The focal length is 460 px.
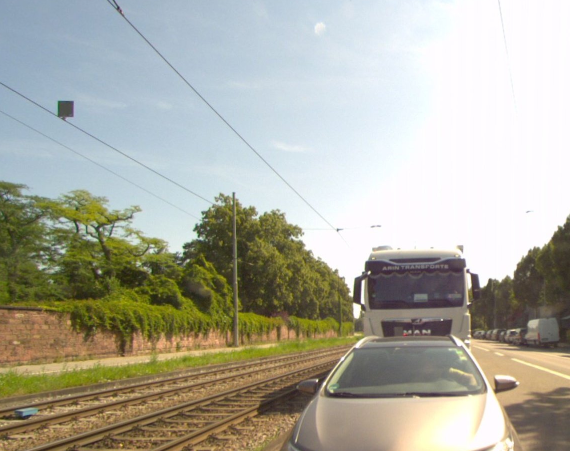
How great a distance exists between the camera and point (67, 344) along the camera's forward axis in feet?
69.1

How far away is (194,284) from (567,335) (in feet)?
109

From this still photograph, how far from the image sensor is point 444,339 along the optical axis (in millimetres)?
9243

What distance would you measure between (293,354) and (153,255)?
2569cm

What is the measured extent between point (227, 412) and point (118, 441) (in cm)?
280

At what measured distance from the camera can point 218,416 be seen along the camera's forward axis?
9326mm

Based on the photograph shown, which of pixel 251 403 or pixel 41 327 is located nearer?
pixel 251 403

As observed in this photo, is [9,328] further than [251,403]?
Yes

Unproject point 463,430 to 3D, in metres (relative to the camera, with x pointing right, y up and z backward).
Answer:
(1.26, -1.46, -2.94)

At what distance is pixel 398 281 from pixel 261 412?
399 centimetres

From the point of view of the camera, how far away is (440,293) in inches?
451

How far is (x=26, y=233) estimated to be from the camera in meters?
70.5

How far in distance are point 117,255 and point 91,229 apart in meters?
2.86

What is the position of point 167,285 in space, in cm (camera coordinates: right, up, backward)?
(-647, -373, -3031)

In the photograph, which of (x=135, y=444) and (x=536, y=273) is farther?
(x=536, y=273)

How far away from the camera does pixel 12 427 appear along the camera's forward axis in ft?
31.2

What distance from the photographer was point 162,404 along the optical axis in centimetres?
1122

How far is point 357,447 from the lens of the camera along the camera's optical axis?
110 inches

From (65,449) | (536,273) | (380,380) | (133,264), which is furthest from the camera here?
(536,273)

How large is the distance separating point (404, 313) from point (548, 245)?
4559 centimetres

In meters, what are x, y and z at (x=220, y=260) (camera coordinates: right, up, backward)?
(-6.97, -4.41, -60.06)

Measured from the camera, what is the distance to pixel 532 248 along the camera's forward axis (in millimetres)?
57042

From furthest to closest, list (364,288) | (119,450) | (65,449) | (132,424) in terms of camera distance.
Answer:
(364,288) → (132,424) → (119,450) → (65,449)
